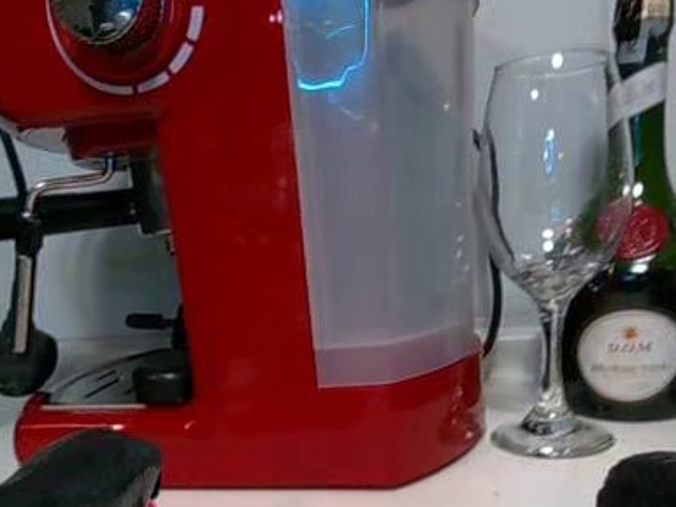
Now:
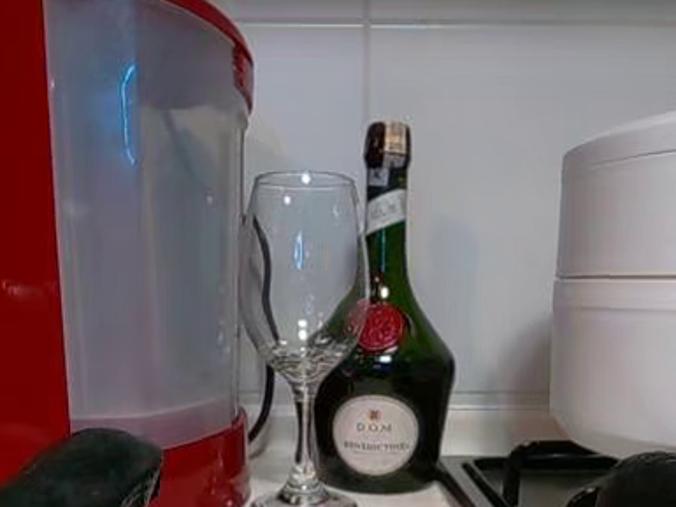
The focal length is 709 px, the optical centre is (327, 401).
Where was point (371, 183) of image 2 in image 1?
[623, 60]
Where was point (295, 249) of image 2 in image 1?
[544, 149]
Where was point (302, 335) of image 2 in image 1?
[548, 247]
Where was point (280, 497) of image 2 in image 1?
[523, 427]
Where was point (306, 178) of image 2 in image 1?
[557, 60]
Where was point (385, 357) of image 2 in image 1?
[641, 265]
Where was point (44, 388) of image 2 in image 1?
[287, 319]
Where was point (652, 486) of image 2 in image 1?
on the gripper
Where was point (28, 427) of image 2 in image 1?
[273, 360]
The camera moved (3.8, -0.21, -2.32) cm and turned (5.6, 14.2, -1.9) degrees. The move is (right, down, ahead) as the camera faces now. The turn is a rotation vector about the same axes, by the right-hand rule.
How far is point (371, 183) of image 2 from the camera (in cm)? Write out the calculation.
In image 1: (623, 60)
Lens distortion: small
Corrected for the turn = (623, 60) rotated by (-5.6, -14.2, 1.9) degrees = (434, 167)
Shift in x = 434 − 371 = 63 px
Pixels from centre = 434 − 327 = 107 px
Depth = (focal length × move right − pixels from centre × move ahead) / shift = (709 × 3.8 − 107 × (-2.32)) / 63 = (2694.2 − (-248.24)) / 63 = 2942.44 / 63 = 46.7 cm
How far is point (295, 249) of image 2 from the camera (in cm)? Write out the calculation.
In image 1: (544, 149)
Lens distortion: small
Corrected for the turn = (544, 149) rotated by (-5.6, -14.2, 1.9) degrees = (365, 238)
Shift in x = 365 − 295 = 70 px
Pixels from centre = 365 − 327 = 38 px
Depth = (focal length × move right − pixels from centre × move ahead) / shift = (709 × 3.8 − 38 × (-2.32)) / 70 = (2694.2 − (-88.16)) / 70 = 2782.36 / 70 = 39.7 cm
